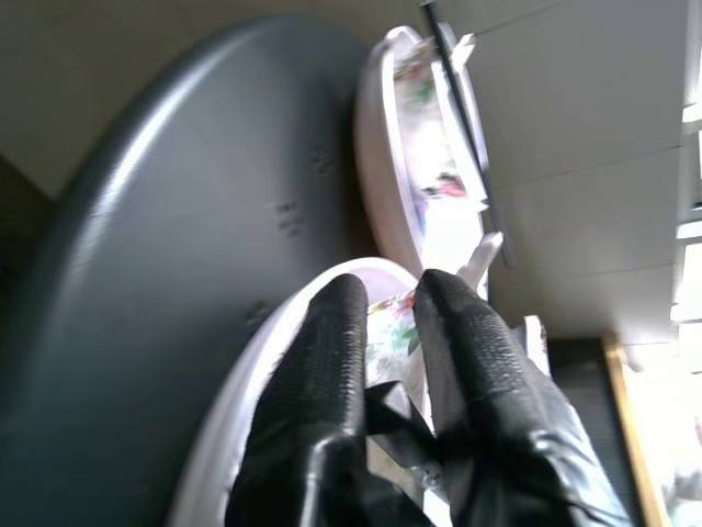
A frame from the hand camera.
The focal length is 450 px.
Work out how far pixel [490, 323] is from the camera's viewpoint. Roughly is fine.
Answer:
7 cm
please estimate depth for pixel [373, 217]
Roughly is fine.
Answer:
27 cm
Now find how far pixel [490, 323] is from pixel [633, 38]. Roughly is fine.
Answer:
50 cm
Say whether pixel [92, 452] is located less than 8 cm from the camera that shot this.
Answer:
no
